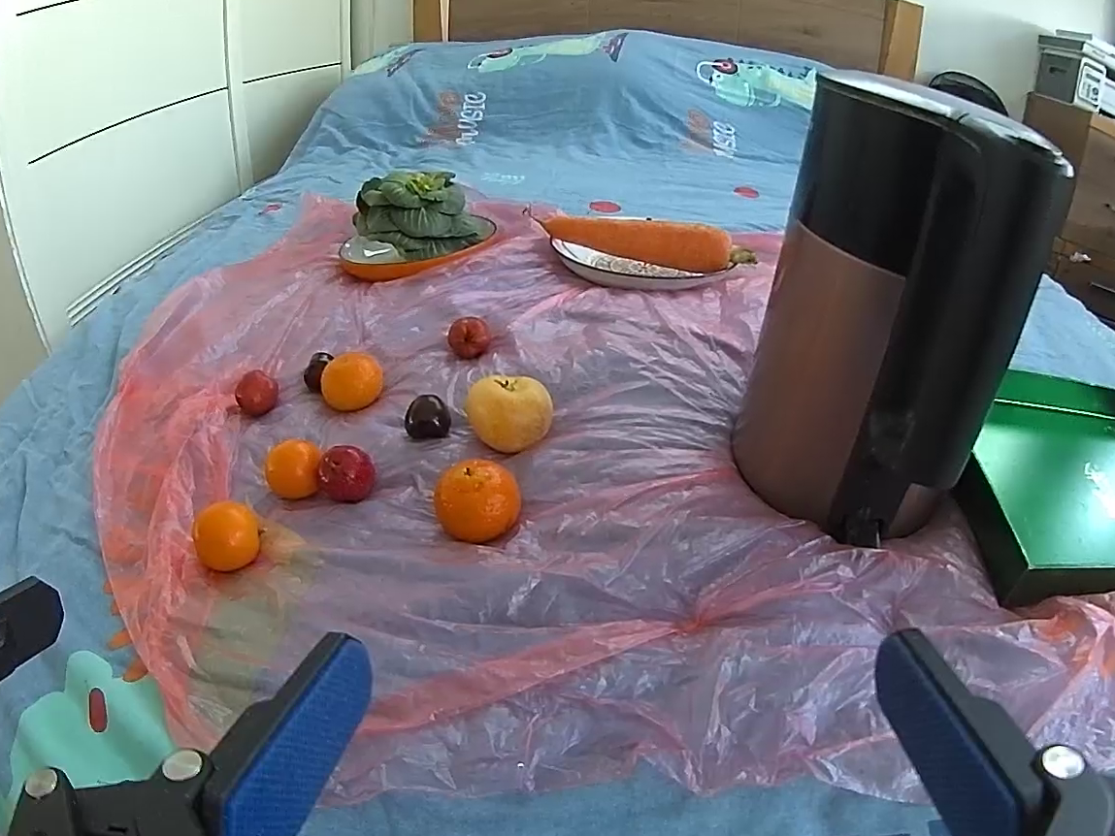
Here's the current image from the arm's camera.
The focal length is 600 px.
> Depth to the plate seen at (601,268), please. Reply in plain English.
About 54 centimeters.
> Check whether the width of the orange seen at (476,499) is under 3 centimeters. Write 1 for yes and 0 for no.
0
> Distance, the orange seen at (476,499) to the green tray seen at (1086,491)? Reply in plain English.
Around 43 centimeters.
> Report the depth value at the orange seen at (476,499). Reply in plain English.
It's 30 centimeters away.
